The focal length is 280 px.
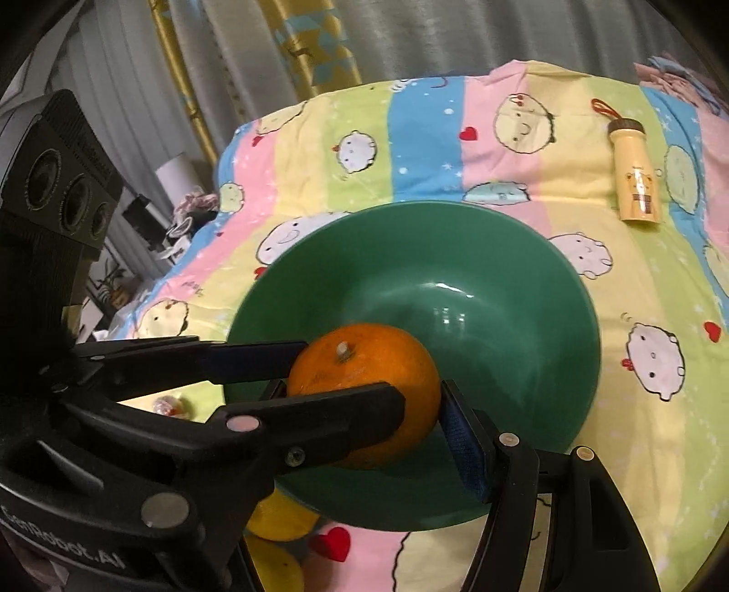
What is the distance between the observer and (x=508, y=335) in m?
0.19

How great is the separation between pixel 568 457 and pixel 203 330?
1.238ft

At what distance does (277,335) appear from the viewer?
193 mm

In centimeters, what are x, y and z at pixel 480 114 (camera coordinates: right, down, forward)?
(17.0, -28.5, 30.6)

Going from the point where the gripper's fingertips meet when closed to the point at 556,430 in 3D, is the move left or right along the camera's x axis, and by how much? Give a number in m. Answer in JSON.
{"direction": "right", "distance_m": 0.086}

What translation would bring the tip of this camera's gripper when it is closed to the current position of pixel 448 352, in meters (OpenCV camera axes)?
(0.063, -0.006, 0.072)

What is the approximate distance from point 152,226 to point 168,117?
0.55m

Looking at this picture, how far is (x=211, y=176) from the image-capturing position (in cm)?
104.6

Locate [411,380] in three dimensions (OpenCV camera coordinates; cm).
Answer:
(1.7, 2.4, 9.4)

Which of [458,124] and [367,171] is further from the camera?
[367,171]

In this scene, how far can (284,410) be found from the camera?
60mm

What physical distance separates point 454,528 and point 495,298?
164mm

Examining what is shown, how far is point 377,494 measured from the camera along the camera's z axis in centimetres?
10.6

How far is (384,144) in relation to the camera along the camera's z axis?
1.296 feet

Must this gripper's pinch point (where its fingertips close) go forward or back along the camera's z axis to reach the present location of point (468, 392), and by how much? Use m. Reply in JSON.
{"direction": "forward", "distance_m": 0.043}

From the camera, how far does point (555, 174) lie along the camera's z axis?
0.29 metres

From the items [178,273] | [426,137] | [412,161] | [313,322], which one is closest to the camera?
[313,322]

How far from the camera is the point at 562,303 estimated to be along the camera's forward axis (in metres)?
0.13

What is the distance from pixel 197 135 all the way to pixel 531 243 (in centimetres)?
131.2

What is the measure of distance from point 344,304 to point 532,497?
8.16 inches

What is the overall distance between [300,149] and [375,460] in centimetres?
52.7

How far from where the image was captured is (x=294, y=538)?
11.8 cm

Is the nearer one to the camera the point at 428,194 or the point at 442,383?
the point at 442,383

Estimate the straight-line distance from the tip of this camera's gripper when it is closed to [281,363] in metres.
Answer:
0.04

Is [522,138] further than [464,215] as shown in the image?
Yes

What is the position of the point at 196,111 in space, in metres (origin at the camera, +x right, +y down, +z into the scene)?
(-0.670, -0.807, 0.768)

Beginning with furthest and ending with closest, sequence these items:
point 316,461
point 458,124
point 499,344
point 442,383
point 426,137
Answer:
point 426,137 > point 458,124 > point 499,344 > point 442,383 > point 316,461
